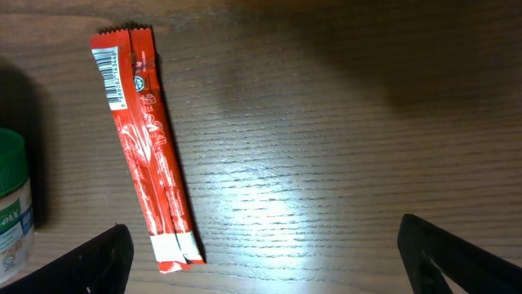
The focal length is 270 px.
### When the green cap at column 13, row 159 is dragged toward the photo's centre, which side of it leads, right or left?
right

### If the jar were slid left in the camera's view with the gripper held still, would the two get closer?
no

### Should the gripper head left in the camera's view if it wants to get sideways closer to the jar?
yes

### Should a stitched panorama frame go on the right or left edge to reveal more space on the side of the gripper opposite the green cap at column 13, row 159?
right

